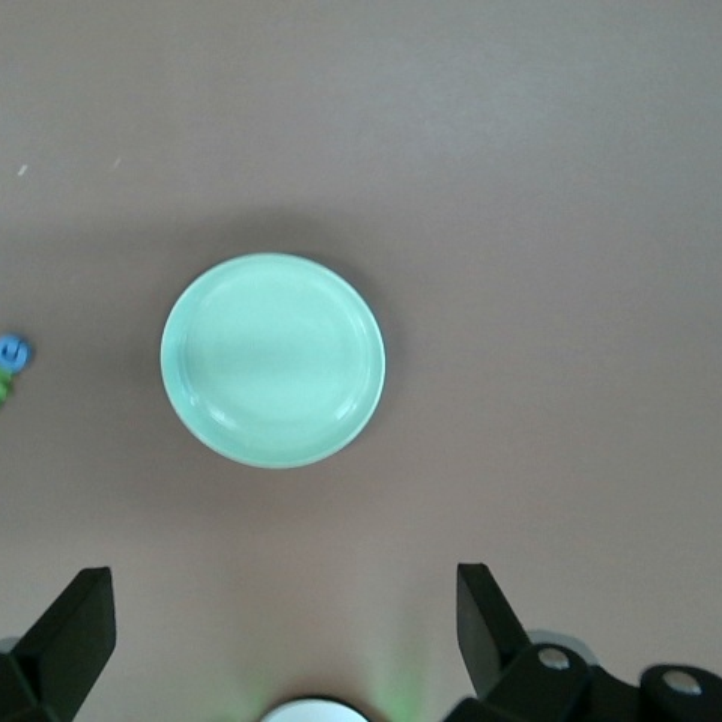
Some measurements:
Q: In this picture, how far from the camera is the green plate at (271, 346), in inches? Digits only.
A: 20.9
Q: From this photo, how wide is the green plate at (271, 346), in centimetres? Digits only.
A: 19.8
